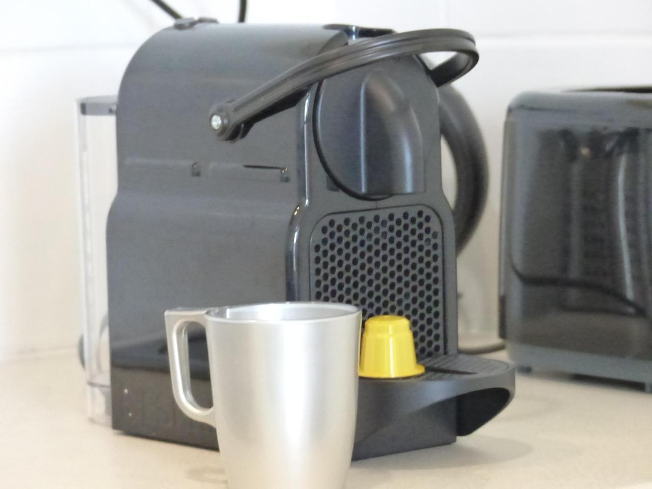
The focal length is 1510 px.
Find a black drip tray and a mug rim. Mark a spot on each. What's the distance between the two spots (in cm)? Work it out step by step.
Black drip tray: pixel (430, 405), depth ≈ 82.8 cm
Mug rim: pixel (288, 303), depth ≈ 76.4 cm
Offset in the image plane ≈ 9.6 cm
Depth offset = 82.8 - 76.4 = 6.4 cm
Straight-line distance = √(offset in the image plane² + depth offset²) = √(9.6² + 6.4²) = 11.5 cm
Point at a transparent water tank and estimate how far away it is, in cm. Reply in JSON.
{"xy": [95, 242], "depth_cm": 97.9}
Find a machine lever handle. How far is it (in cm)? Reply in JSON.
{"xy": [344, 62], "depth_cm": 76.5}
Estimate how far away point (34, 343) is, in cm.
111.5
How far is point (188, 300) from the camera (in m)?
0.84
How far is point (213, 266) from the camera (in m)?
0.83
